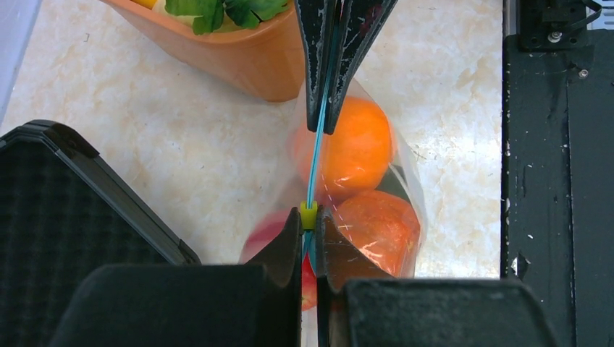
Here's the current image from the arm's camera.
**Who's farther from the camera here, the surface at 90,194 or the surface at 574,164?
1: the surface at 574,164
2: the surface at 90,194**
1

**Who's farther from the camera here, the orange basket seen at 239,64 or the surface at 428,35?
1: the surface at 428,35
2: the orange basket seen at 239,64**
1

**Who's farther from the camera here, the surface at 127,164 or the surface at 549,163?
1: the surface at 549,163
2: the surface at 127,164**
2

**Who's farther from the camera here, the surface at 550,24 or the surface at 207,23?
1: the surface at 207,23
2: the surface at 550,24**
2

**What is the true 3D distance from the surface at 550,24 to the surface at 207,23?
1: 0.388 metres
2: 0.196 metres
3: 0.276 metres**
1

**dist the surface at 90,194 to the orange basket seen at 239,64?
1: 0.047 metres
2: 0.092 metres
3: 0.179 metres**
3

